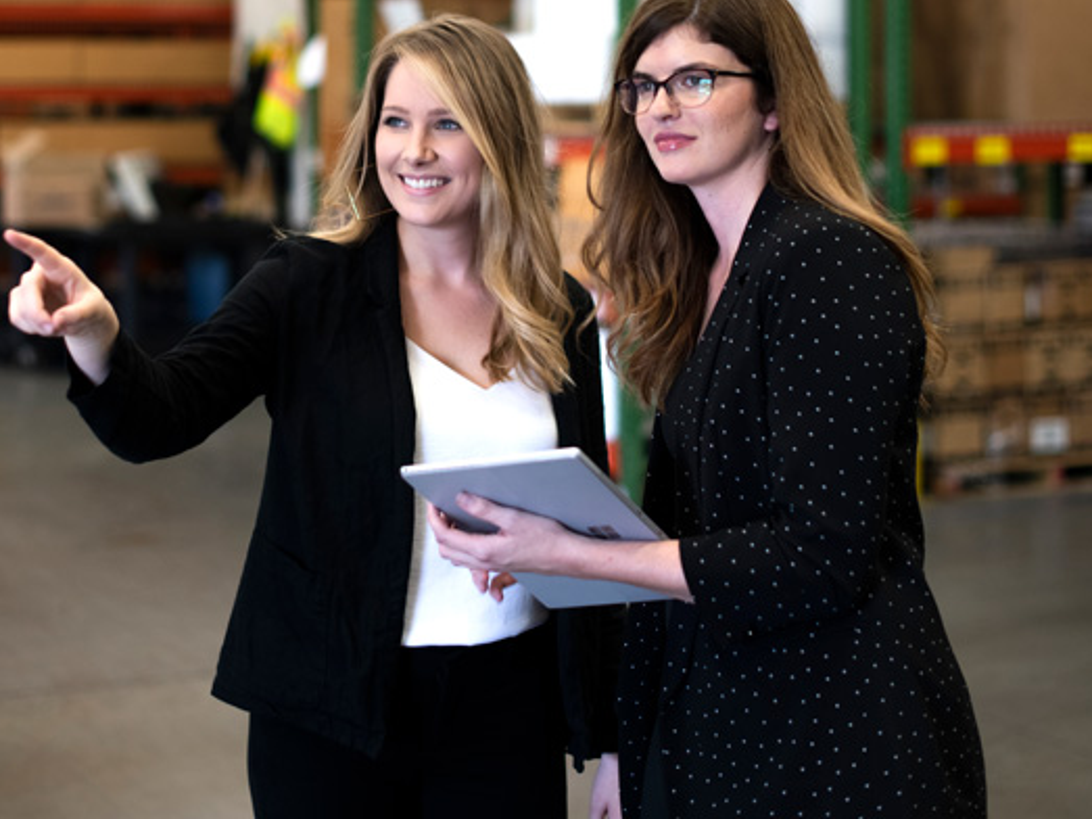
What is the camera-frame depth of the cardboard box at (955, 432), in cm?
673.4
